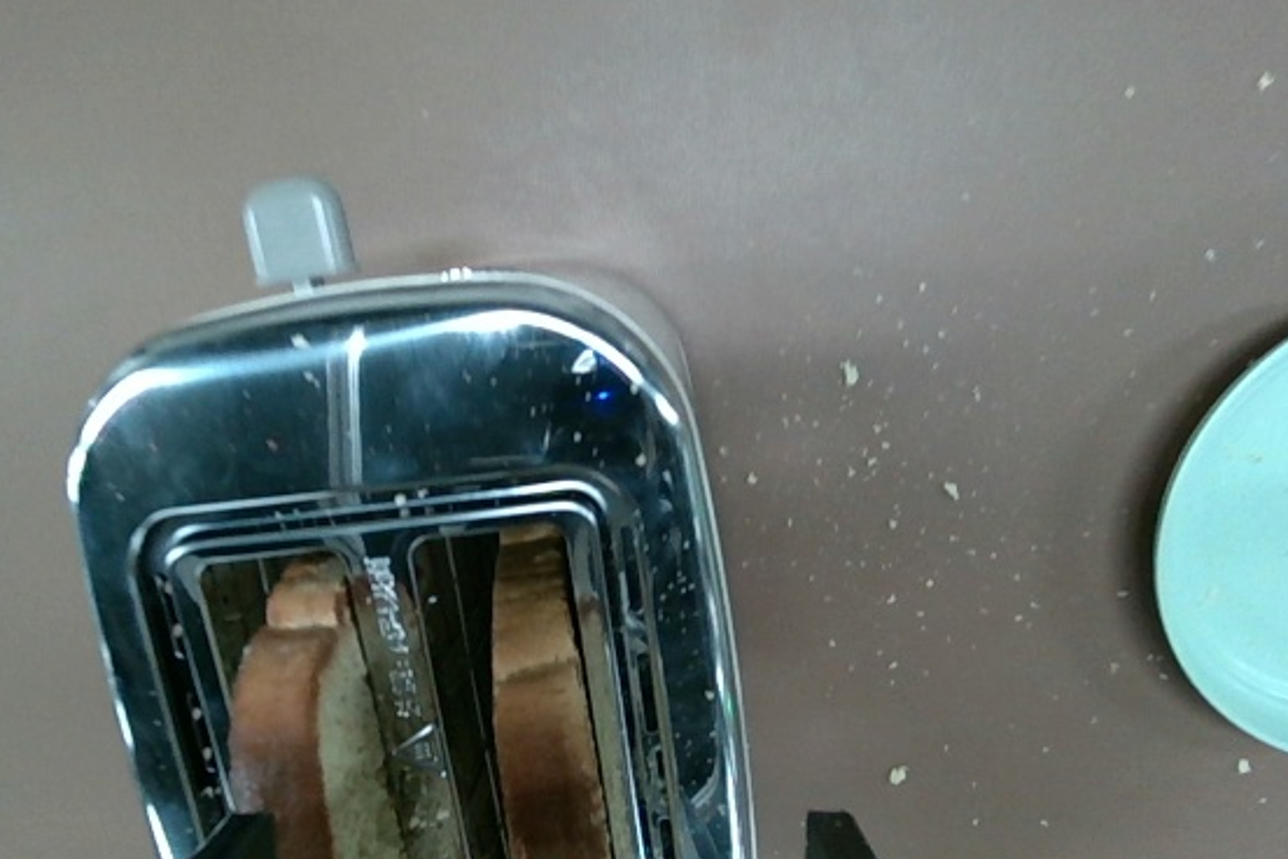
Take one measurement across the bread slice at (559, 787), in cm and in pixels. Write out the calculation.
Real size ≈ 1.9 cm
Endpoints: (503, 797), (600, 781)
Apparent size = √((600 − 503)² + (797 − 781)²) = 98 px
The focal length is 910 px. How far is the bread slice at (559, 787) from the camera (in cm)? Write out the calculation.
Depth = focal length × real size / apparent size = 910 × 1.9 / 98 = 17.6 cm
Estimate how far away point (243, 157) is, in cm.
36.0
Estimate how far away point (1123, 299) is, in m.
0.35
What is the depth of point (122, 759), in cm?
43.0
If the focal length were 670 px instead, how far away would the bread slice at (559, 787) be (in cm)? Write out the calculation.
Depth = focal length × real size / apparent size = 670 × 1.9 / 98 = 13.0 cm
